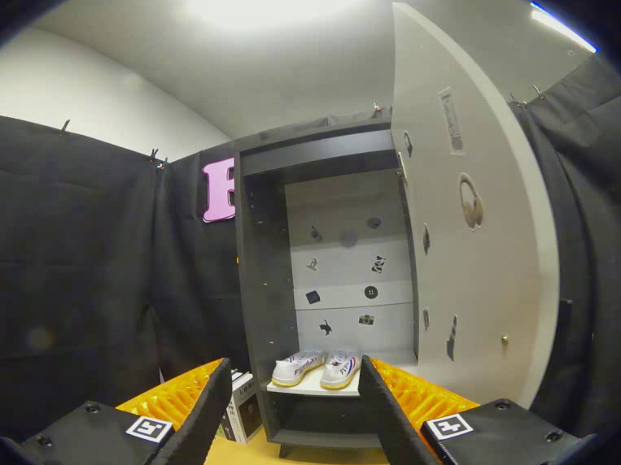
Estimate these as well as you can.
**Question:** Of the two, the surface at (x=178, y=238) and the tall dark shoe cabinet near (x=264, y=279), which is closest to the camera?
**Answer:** tall dark shoe cabinet near (x=264, y=279)

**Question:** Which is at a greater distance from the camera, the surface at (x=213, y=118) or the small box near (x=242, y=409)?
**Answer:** surface at (x=213, y=118)

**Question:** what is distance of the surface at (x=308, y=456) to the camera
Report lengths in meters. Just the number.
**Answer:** 0.451

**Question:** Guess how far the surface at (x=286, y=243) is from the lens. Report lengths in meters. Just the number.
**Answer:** 0.770

